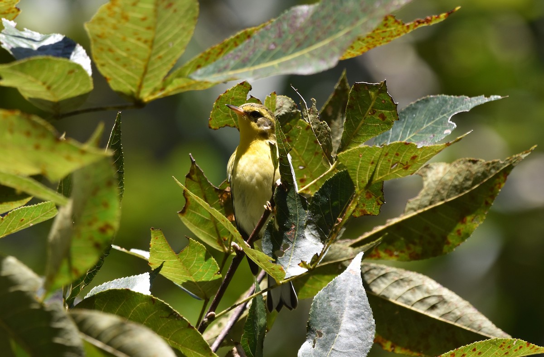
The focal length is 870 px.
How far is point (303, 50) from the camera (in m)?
0.29
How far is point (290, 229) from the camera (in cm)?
33.9
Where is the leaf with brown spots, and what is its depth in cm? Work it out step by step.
Position in the image: (443, 209)
Endpoints: (367, 258), (532, 149)
Apparent size = sqrt((532 - 367)**2 + (258 - 149)**2) = 198 px
Real size ~ 8.7 cm
Distance = focal length * real size / apparent size = 870 * 8.7 / 198 = 38.2 cm
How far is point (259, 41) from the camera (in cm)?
29.9
